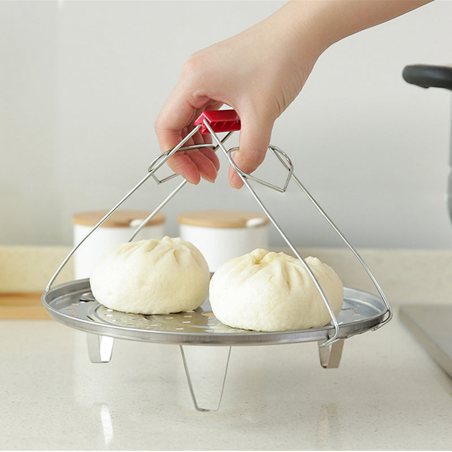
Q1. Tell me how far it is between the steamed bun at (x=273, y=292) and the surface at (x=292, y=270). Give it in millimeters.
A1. 39 mm.

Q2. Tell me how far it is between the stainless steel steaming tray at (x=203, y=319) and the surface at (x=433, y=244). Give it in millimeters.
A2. 532 mm.

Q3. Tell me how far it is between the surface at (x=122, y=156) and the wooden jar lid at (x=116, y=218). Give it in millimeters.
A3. 146 mm.

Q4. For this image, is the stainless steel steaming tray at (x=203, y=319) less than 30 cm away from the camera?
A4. No.

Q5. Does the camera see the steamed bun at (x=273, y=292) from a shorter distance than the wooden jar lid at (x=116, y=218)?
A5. Yes.

